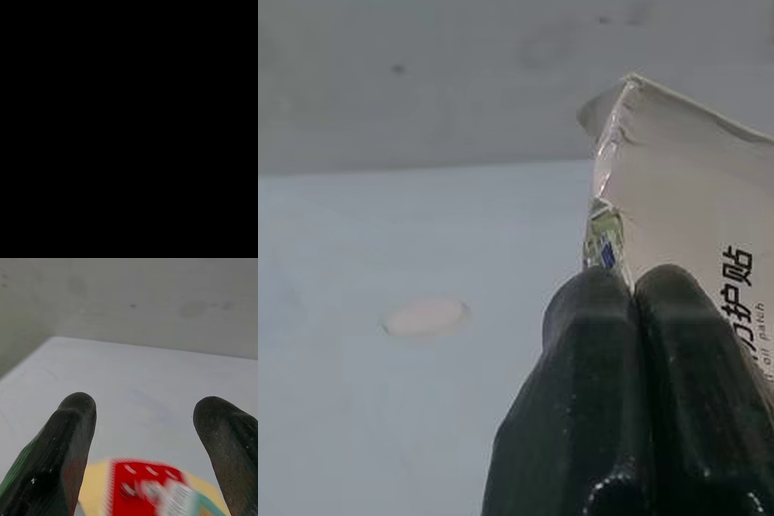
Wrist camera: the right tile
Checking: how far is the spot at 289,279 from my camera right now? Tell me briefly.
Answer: The camera is 43.7 cm from the spot at 289,279.
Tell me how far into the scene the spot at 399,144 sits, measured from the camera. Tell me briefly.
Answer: 88.4 cm from the camera.
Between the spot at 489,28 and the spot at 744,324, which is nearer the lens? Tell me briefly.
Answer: The spot at 744,324 is closer to the camera.
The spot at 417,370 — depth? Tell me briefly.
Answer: It's about 29.3 cm away.
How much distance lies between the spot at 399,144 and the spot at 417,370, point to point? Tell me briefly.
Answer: Looks like 64.2 cm.
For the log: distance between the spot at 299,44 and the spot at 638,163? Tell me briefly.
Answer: Straight line: 85.8 cm.
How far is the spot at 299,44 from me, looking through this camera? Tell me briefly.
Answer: Depth: 86.6 cm.
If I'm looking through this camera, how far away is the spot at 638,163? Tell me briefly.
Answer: Maybe 12.4 cm.
